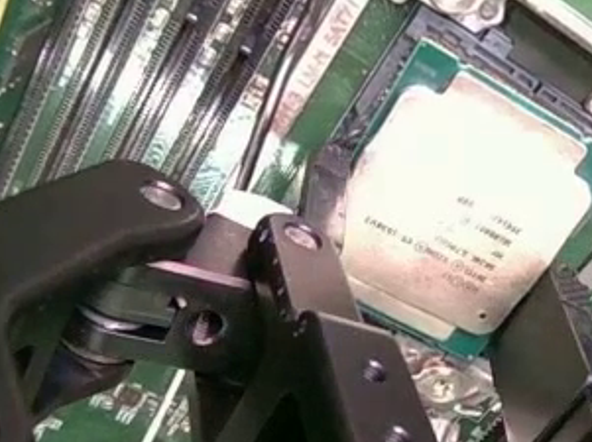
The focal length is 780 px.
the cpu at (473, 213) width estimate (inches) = 1.6
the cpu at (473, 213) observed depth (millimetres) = 146
